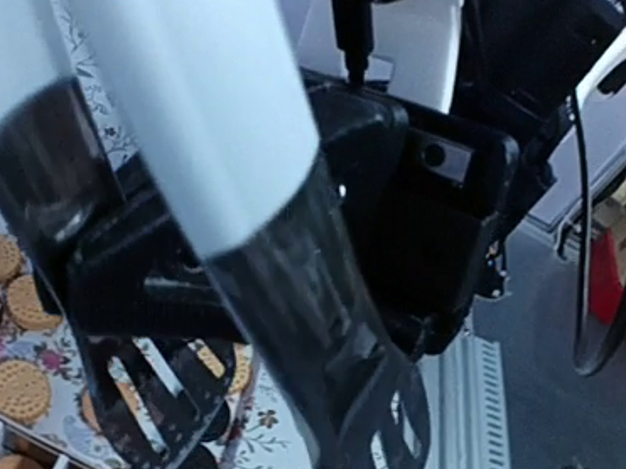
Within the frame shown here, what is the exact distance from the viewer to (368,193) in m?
0.137

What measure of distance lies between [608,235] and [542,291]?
22.2 cm

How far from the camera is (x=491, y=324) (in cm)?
67.7

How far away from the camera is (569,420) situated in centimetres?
61.9

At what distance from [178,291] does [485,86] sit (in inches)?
5.82

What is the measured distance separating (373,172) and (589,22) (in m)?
0.111

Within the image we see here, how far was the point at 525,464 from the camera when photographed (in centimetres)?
54.0

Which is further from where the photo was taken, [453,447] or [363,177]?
[453,447]

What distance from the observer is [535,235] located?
89.4 cm

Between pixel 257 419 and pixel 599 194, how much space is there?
695mm

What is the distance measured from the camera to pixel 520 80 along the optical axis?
0.196 m

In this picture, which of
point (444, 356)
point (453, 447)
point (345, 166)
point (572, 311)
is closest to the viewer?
point (345, 166)

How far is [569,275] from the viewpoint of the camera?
2.801 feet

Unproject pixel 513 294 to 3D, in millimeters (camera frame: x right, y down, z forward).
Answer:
(271, 83, 746)

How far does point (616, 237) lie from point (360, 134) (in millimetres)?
899

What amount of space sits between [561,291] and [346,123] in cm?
79.3

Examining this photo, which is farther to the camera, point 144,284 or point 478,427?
point 478,427

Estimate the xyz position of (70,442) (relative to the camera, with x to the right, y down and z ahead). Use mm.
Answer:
(-172, 147, 364)

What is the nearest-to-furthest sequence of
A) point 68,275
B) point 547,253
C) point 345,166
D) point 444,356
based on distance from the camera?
1. point 68,275
2. point 345,166
3. point 444,356
4. point 547,253

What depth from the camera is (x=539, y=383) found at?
0.642m

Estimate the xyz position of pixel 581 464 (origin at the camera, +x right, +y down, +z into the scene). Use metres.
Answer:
(0.303, 0.268, 0.575)

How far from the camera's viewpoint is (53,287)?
0.095m

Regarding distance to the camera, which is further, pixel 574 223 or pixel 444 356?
pixel 574 223
